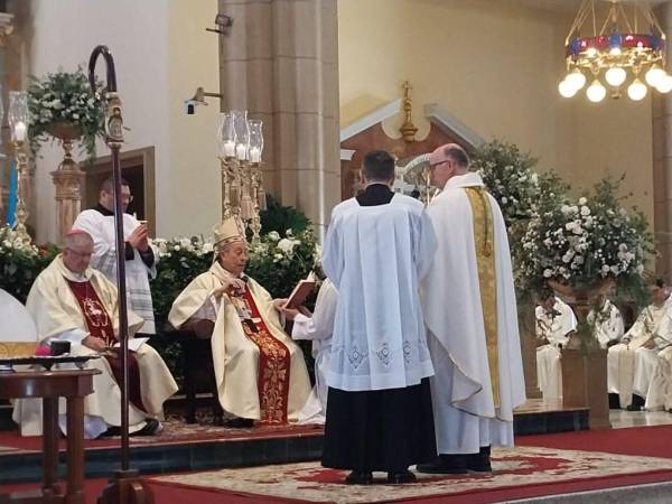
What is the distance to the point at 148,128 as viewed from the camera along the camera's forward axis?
15688mm

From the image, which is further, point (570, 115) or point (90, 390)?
point (570, 115)

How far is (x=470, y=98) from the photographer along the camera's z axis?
63.1 feet

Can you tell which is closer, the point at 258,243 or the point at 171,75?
the point at 258,243

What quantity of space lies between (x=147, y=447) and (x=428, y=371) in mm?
1863

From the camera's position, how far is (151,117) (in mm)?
15656

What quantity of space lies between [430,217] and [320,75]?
6363 millimetres

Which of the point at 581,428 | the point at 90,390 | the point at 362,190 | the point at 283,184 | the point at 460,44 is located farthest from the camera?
the point at 460,44

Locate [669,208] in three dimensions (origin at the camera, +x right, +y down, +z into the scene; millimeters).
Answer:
(4631, -599, 18078)

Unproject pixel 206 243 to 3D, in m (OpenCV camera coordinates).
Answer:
(-0.96, -0.06, 9.66)

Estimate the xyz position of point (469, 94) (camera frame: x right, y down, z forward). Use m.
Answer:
(1.98, -2.32, 19.20)

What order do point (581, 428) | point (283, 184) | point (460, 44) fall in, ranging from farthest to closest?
point (460, 44), point (283, 184), point (581, 428)

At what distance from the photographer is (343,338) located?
6.33 meters

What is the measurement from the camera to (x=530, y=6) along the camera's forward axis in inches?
786

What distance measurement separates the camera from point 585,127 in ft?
67.1

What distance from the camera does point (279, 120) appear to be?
1247cm

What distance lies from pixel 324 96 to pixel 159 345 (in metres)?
4.26

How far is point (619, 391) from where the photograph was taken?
521 inches

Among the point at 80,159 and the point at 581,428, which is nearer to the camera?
the point at 581,428

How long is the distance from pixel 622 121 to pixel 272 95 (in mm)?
9052

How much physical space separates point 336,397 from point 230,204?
4145 mm

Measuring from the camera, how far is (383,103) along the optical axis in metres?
17.8

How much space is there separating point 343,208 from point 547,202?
13.0 ft
